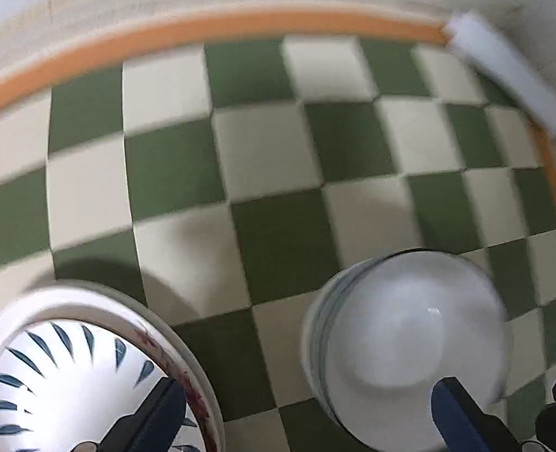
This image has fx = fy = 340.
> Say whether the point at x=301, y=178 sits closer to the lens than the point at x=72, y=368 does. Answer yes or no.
No.
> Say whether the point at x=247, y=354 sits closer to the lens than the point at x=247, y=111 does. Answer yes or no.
Yes.
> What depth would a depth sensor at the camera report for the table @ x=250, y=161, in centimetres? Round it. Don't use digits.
Twenty-six centimetres.
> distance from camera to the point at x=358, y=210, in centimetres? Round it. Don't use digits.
Twenty-seven centimetres.
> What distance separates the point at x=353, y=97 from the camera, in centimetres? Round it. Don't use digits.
Twenty-nine centimetres.
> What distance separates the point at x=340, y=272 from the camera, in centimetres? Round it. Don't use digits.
Twenty-five centimetres.
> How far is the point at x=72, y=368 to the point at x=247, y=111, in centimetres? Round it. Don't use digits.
Twenty-four centimetres.
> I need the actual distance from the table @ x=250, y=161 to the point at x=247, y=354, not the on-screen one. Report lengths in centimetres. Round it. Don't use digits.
Fifteen centimetres.
